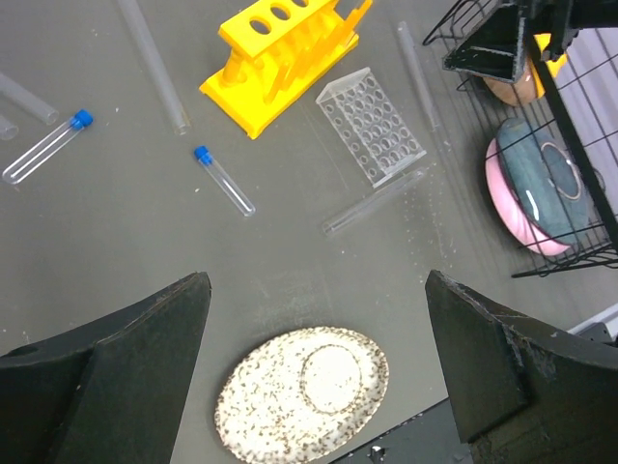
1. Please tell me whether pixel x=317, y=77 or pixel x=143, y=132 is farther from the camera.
pixel x=317, y=77
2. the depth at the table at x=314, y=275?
around 40.1cm
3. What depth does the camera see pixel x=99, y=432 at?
around 7.7cm
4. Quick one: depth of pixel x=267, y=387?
around 34.4cm
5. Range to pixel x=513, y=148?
around 51.9cm
